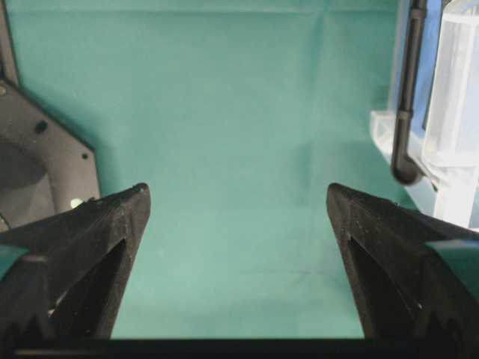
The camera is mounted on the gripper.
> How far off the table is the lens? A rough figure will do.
38 cm
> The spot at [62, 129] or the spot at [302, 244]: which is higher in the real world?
the spot at [62, 129]
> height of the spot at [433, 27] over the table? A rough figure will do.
9 cm
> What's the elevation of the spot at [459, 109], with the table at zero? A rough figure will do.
16 cm
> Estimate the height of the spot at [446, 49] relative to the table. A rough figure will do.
15 cm
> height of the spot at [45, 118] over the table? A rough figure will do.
2 cm
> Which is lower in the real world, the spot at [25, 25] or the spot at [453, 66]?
the spot at [25, 25]
